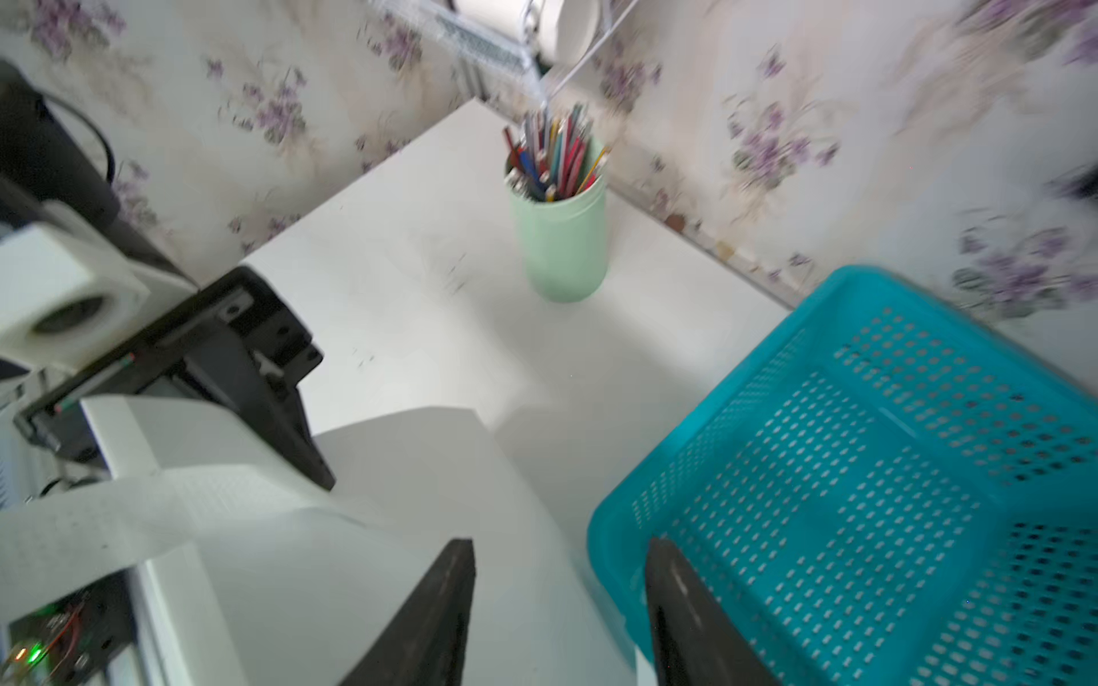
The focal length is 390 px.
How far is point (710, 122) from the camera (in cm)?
44.3
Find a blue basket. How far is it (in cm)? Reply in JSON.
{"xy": [871, 491], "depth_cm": 36.2}
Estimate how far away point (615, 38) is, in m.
0.471
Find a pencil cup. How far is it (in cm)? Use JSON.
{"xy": [562, 230], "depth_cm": 38.3}
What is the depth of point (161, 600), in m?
0.105
